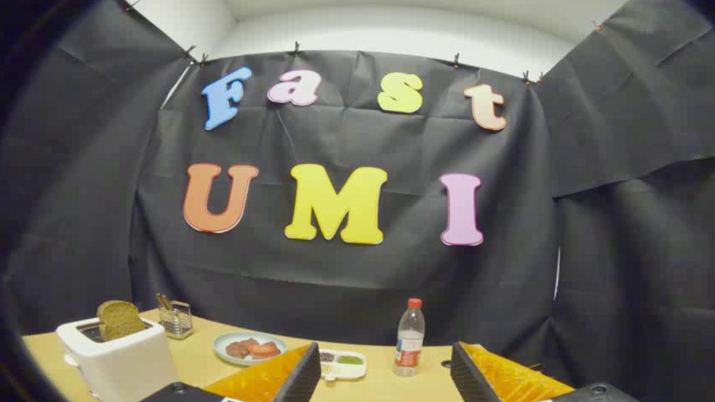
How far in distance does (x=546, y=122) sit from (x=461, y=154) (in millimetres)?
529

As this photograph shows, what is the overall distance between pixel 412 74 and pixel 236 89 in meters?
0.84

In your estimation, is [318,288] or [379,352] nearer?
[379,352]

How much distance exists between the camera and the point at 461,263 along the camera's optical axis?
36.95 inches

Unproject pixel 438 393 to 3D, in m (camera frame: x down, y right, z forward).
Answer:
(0.446, 0.148, 0.399)

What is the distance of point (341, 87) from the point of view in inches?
44.47

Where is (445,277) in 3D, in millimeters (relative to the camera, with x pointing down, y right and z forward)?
(321, 320, 926)

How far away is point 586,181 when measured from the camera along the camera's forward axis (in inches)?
29.72

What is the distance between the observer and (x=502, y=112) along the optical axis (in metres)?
1.08

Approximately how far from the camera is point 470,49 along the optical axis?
1172mm

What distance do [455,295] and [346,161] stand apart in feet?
2.35

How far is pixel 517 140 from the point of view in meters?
1.03

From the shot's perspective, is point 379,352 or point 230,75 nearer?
point 379,352

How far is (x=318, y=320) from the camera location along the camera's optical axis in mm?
878

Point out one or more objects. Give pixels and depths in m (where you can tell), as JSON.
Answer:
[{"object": "bread slice", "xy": [119, 320]}, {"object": "white toaster", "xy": [119, 365]}, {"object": "bottle", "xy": [409, 338], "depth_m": 0.527}]

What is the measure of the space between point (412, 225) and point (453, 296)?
34.4 centimetres

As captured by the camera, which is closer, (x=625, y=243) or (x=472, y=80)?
(x=625, y=243)

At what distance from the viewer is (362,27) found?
1.22 meters
